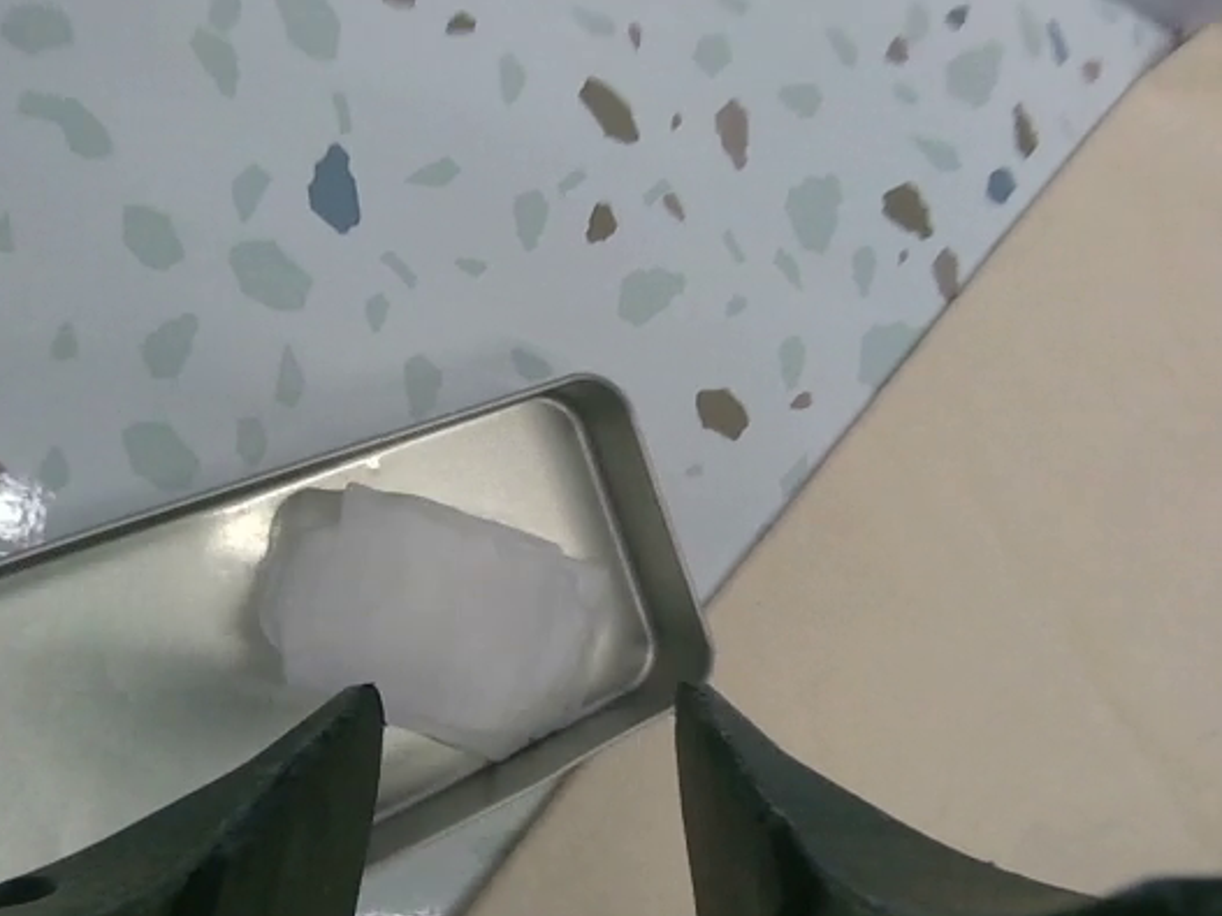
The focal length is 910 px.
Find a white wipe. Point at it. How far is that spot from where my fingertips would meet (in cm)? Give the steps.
Where the fingertips would meet: at (530, 699), depth ≈ 14.8 cm
White wipe: at (409, 594), depth ≈ 21.0 cm
Ahead = object depth - fingertip depth = 21.0 - 14.8 = 6.2 cm
Right of the fingertips ≈ -3.2 cm
Down from the fingertips ≈ -1.4 cm
Total distance = √(ahead² + right² + down²) = √(6.2² + (-3.2)² + (-1.4)²) = 7.1 cm
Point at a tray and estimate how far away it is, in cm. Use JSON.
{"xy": [42, 694], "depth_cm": 19.3}
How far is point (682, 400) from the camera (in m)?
0.264
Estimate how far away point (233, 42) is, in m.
0.213
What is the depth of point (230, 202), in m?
0.212
